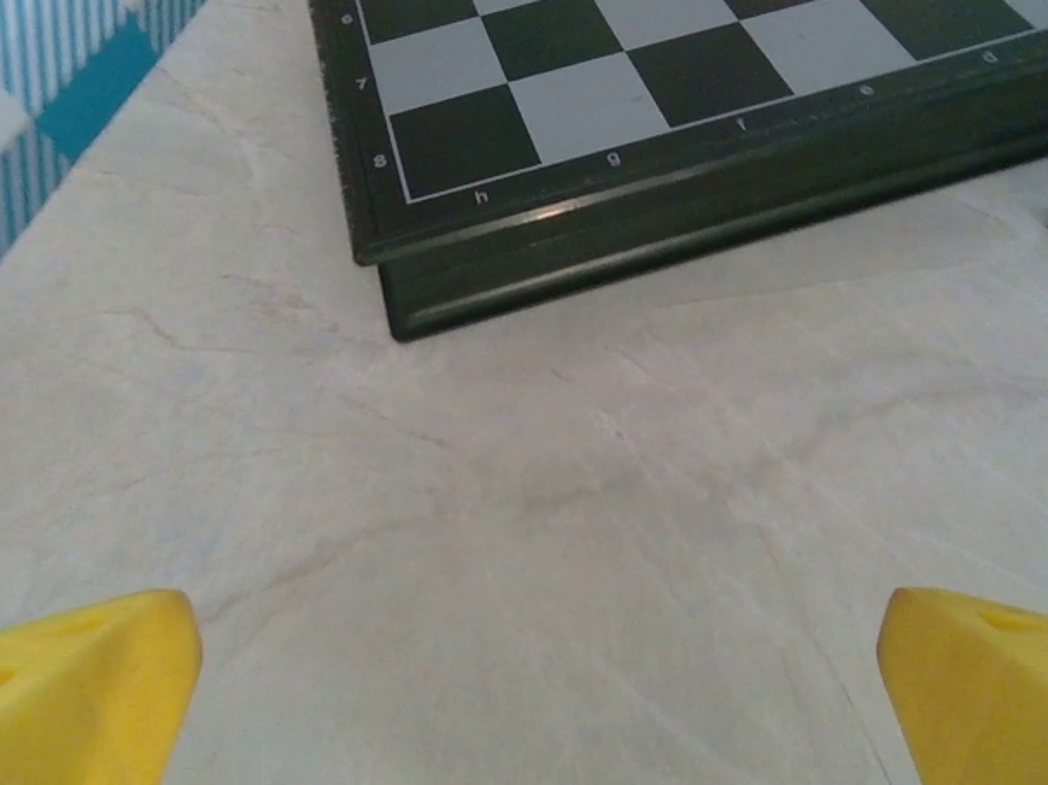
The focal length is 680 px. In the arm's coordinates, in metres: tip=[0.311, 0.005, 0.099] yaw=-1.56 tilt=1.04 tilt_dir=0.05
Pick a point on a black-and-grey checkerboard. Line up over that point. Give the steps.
Black-and-grey checkerboard: at (510, 87)
Going straight down, the gripper lands at: (561, 707)
Offset right in the picture ~ -0.009 m
Offset up in the picture ~ 0.173 m
Picture right, in the arm's axes = (cos(yaw), sin(yaw)) = (cos(-1.56), sin(-1.56)) = (0.011, -1.000)
Picture up, in the arm's axes = (-sin(yaw), cos(yaw)) = (1.000, 0.011)
Move = offset right * picture right + offset up * picture up = -0.009 * (0.011, -1.000) + 0.173 * (1.000, 0.011) = (0.173, 0.011) m
New position = tip + move = (0.311, 0.005) + (0.173, 0.011) = (0.484, 0.016) m
Distance to move = sqrt(0.173**2 + 0.011**2) = 0.173 m
Lined up before the move (within 0.02 m)? 0.173 >= 0.02, so no
